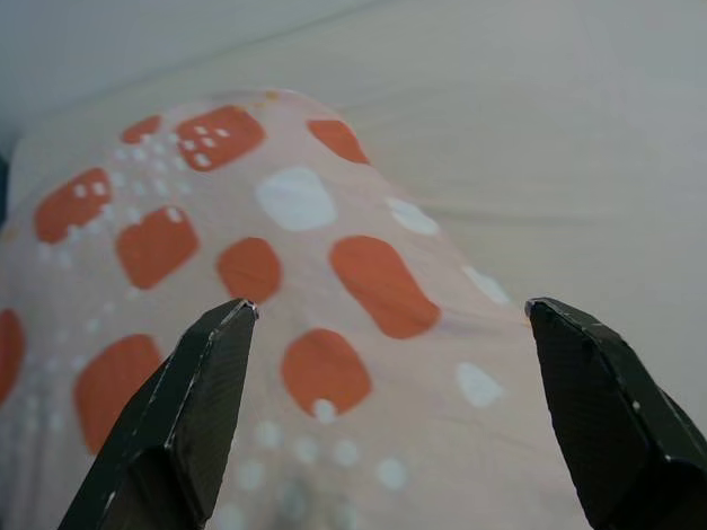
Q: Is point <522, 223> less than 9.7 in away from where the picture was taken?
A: no
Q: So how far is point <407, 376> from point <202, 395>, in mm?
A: 181 mm
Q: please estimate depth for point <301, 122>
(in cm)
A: 40.4 cm
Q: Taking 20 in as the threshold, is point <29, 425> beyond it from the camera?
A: no
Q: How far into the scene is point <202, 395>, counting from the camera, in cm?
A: 7.8 cm
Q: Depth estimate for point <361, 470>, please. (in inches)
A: 8.4 in
